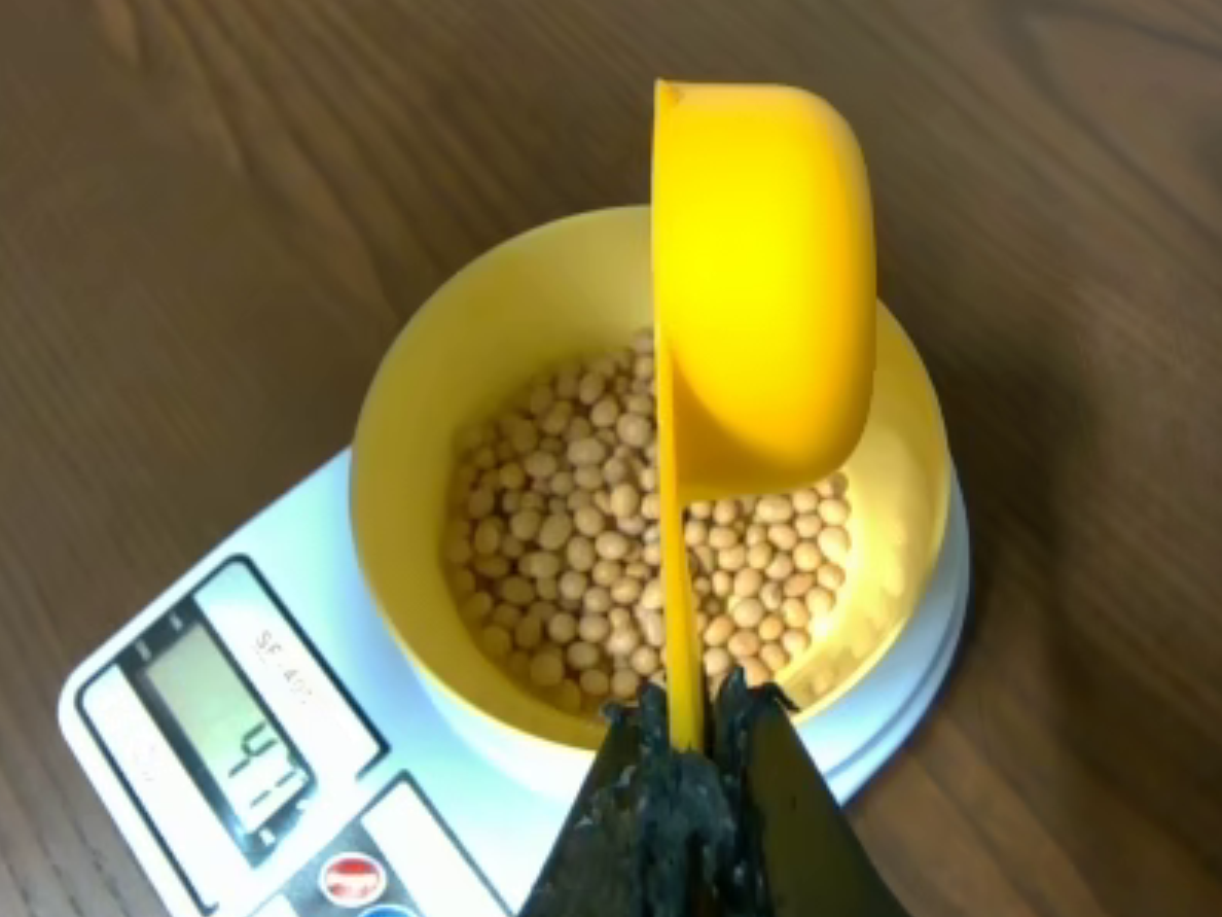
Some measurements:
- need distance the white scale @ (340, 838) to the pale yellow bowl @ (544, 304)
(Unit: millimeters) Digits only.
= 132
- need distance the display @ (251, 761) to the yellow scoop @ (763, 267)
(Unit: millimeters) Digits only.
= 188
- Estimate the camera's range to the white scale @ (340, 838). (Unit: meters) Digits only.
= 0.230
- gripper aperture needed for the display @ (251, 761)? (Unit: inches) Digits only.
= 0.8
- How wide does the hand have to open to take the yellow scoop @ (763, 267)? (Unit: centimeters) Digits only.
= 3.0
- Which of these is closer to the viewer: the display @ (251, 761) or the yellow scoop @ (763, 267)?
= yellow scoop
